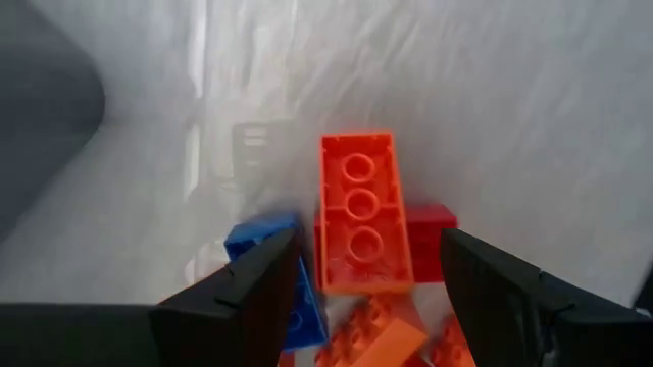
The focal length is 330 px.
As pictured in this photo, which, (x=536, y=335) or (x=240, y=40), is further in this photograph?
(x=240, y=40)

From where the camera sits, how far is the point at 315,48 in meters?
0.145

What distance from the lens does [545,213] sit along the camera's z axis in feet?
0.561

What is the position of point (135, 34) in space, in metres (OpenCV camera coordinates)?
(-0.084, -0.066, 0.142)

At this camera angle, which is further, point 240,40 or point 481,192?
point 481,192

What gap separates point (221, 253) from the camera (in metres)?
0.171

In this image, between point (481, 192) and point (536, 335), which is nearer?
point (536, 335)

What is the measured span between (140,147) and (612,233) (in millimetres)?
246

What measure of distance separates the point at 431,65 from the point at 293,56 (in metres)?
0.062

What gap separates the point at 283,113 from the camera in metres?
0.153

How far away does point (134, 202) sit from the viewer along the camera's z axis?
0.533ft

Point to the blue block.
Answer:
[265, 232]

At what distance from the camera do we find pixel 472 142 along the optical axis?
0.159m

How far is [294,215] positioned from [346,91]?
0.214ft

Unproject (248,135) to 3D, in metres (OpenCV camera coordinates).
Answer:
(-0.038, -0.024, 0.155)

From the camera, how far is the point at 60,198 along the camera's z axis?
0.527 feet

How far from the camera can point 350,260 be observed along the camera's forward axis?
11.4cm

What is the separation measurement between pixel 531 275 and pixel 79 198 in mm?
190
